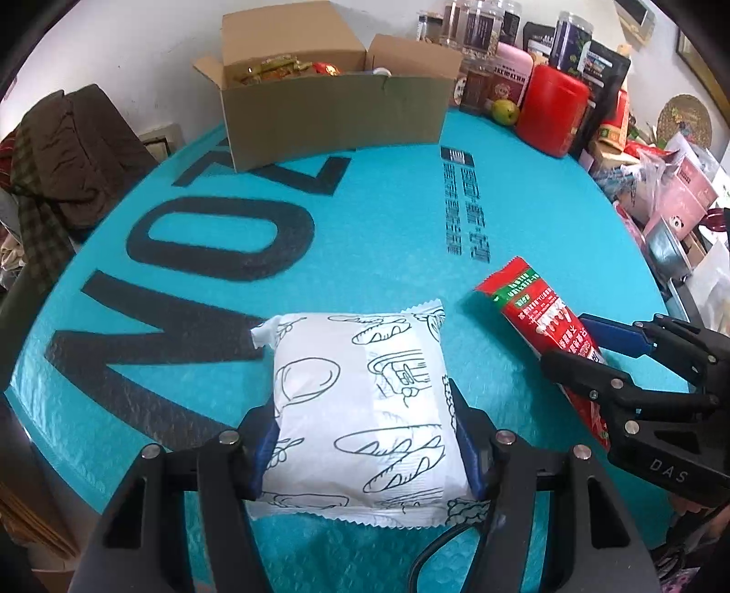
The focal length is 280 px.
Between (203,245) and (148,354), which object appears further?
(203,245)

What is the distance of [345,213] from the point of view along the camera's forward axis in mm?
197

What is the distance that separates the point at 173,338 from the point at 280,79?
205mm

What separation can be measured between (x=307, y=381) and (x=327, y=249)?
11.2 cm

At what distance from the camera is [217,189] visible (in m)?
0.209

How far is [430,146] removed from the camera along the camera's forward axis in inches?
10.88

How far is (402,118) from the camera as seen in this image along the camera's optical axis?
0.237 m

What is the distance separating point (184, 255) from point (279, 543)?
0.184 meters

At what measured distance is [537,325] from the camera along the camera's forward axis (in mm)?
129

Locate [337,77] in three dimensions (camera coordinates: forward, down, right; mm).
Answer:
(174, -192, -22)

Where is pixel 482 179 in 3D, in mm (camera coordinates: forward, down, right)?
(247, -132, 120)

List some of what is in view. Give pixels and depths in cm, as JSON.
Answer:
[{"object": "open cardboard box", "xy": [333, 110], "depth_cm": 20.4}, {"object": "white bread packet", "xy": [365, 411], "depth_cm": 7.4}, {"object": "green fruit", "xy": [504, 112], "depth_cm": 35.3}, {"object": "red canister", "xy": [552, 110], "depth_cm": 27.3}, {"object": "teal mat", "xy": [388, 219], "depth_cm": 19.6}]

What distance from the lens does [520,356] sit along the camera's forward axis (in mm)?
144

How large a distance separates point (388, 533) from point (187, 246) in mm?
213

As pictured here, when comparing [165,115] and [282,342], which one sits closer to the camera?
[282,342]

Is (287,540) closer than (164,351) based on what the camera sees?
Yes

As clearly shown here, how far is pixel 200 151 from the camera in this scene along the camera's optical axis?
0.824 feet

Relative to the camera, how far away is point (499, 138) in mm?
336
